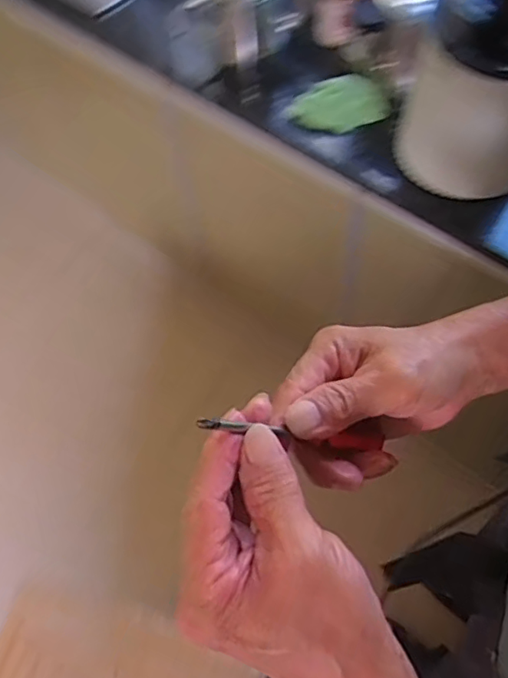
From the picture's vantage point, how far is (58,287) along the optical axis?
1.808 m

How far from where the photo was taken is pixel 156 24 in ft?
4.997

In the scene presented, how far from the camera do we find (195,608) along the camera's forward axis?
259 millimetres

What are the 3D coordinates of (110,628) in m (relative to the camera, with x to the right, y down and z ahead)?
(-0.173, 0.348, 0.781)

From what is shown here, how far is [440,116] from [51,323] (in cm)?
141.9

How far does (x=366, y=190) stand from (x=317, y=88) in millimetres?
167

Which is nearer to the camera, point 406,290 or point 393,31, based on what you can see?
point 393,31

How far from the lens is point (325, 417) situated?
12.04 inches

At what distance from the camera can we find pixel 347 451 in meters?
0.336

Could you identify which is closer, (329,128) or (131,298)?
(329,128)

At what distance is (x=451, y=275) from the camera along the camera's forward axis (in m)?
0.844

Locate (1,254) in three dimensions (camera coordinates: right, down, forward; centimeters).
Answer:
(-75.8, -26.1, 181.5)

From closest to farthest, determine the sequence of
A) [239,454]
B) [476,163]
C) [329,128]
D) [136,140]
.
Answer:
[239,454] < [476,163] < [329,128] < [136,140]

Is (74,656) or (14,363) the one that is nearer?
(74,656)

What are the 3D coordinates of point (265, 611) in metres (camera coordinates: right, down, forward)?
(0.005, 0.108, 0.253)

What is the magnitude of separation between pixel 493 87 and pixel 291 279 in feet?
1.809

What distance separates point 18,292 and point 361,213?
134.2 cm

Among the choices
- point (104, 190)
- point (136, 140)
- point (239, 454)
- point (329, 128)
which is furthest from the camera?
point (104, 190)

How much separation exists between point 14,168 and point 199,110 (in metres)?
0.975

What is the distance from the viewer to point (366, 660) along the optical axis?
252 millimetres

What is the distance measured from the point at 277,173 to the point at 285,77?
0.157 m

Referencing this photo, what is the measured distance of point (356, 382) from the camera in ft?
1.028

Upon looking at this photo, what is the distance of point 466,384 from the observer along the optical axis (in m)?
0.341
